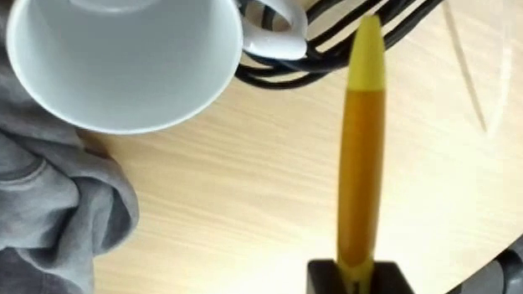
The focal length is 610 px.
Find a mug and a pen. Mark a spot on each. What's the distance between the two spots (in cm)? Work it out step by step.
Mug: pixel (127, 57), depth ≈ 29.8 cm
Pen: pixel (360, 157), depth ≈ 15.0 cm
Offset across the image ≈ 10.7 cm
Depth offset = 29.8 − 15.0 = 14.8 cm
Distance = √(offset across the image² + depth offset²) = √(10.7² + 14.8²) = 18.3 cm
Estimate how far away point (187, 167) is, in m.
0.46
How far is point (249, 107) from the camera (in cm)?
42.0
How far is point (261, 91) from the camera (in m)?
0.41
